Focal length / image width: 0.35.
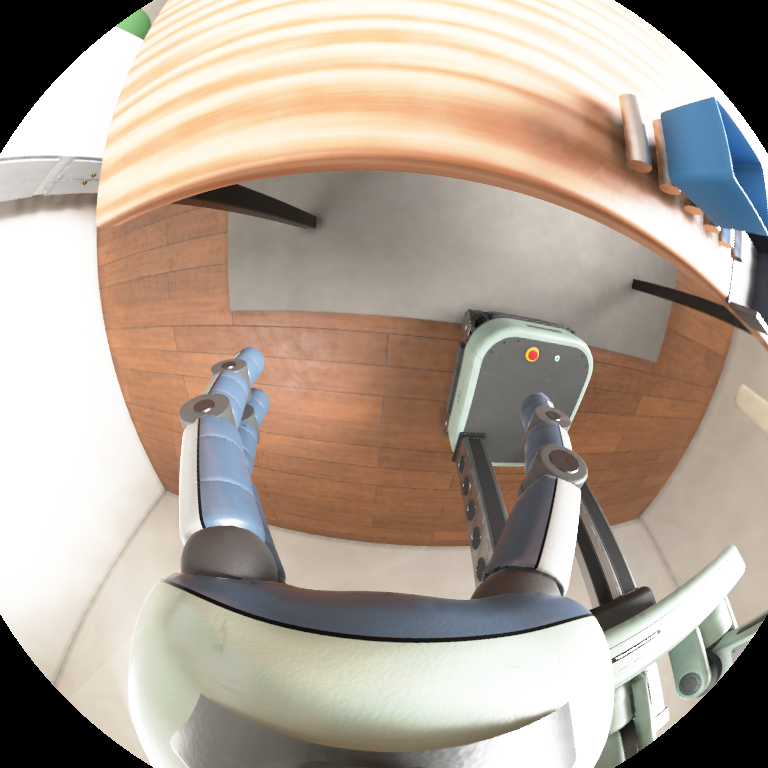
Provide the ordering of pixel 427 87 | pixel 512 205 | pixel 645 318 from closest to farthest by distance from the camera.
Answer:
1. pixel 427 87
2. pixel 512 205
3. pixel 645 318

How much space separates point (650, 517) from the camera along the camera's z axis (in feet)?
4.824

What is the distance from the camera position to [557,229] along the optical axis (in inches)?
30.51

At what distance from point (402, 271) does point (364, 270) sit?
13.8 centimetres

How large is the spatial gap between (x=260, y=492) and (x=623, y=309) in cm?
228.4

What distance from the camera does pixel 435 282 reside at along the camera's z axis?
92.1cm

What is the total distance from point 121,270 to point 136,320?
0.329 m

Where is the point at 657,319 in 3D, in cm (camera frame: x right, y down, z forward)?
(141.8, -33.4, 85.3)

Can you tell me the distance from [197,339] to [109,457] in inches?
50.08

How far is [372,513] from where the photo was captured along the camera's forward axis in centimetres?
152.7

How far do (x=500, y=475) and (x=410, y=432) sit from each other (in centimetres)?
59.8

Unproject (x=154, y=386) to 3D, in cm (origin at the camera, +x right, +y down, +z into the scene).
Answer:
(-141.2, 1.5, 123.9)

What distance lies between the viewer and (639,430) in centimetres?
116.7

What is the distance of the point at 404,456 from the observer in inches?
51.28

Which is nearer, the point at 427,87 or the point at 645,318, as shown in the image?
the point at 427,87

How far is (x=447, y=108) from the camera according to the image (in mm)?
131

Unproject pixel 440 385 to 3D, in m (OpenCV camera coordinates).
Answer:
(0.238, 0.006, 1.121)

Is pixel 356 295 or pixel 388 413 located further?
pixel 388 413

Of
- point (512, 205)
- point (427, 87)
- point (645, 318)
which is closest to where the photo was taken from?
point (427, 87)

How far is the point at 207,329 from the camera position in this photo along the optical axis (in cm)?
106.6

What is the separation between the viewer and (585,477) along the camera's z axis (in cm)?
6.6

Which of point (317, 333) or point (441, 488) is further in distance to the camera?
point (441, 488)

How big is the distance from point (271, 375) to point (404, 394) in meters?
0.603
